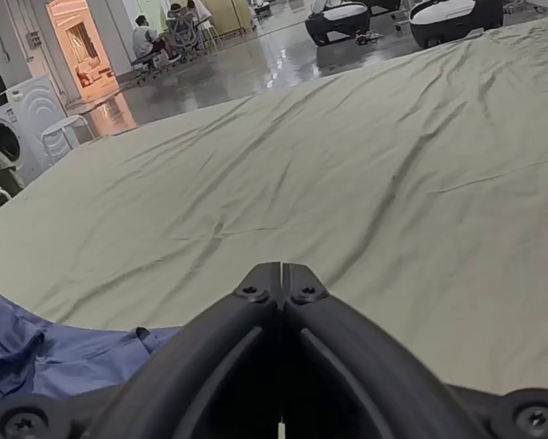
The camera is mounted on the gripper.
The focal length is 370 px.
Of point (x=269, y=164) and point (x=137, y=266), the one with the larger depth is point (x=269, y=164).
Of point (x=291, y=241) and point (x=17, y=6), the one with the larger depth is point (x=17, y=6).
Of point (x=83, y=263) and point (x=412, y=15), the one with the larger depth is point (x=412, y=15).
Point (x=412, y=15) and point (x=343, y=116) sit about 226.4 cm from each other.
